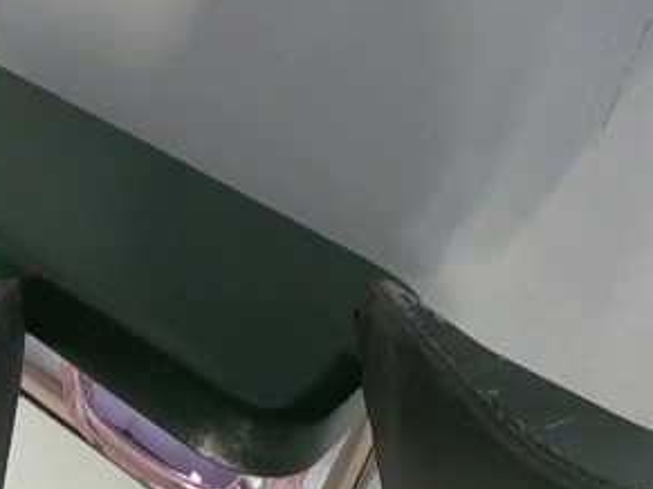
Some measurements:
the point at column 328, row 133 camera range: 20.9 cm
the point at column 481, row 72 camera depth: 19.4 cm
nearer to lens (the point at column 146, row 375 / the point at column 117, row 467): The point at column 146, row 375
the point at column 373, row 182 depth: 20.7 cm
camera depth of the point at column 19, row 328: 14.1 cm
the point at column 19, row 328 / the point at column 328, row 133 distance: 9.4 cm
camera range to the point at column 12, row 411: 13.7 cm
